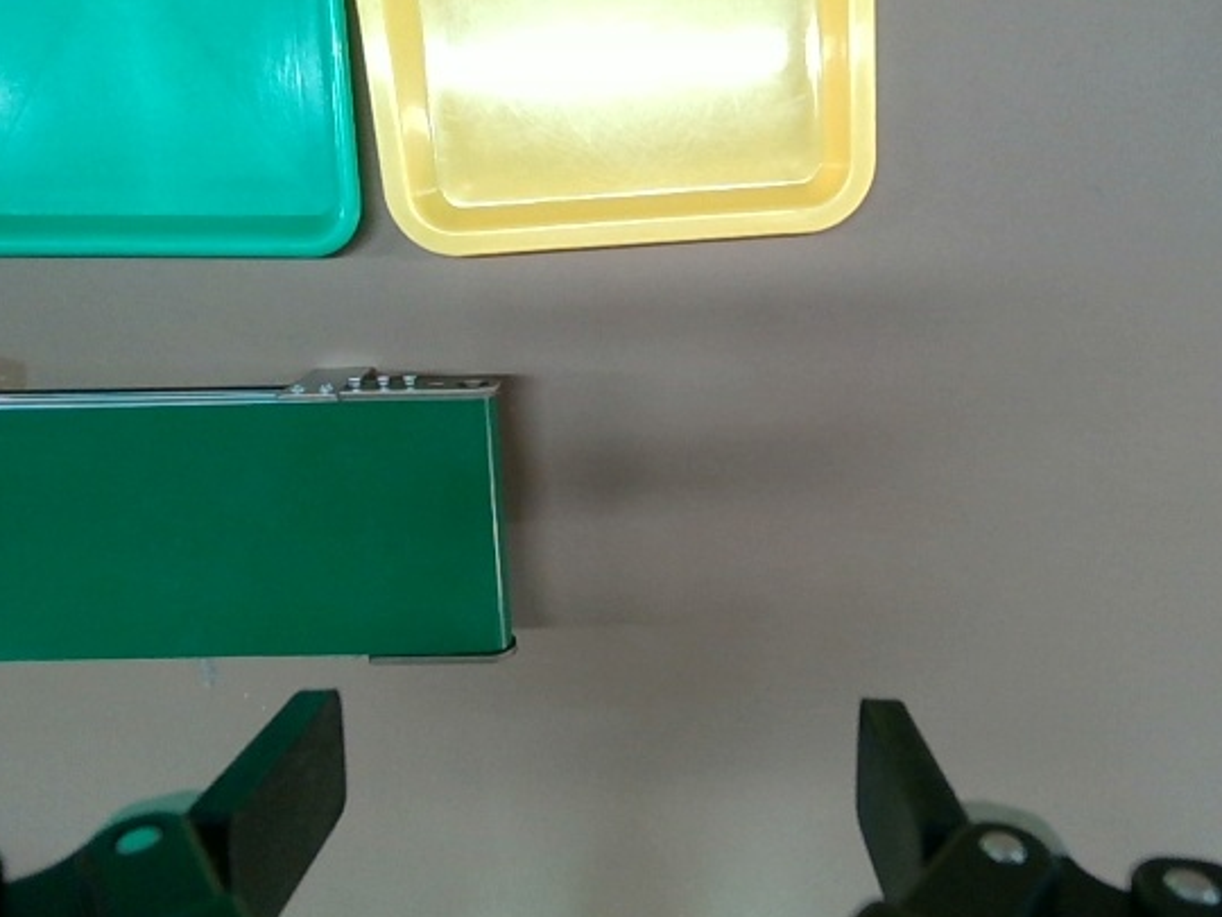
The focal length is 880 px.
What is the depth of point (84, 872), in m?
0.100
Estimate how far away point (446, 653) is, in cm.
49.7
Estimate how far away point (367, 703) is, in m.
0.580
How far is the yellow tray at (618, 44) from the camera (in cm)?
46.2
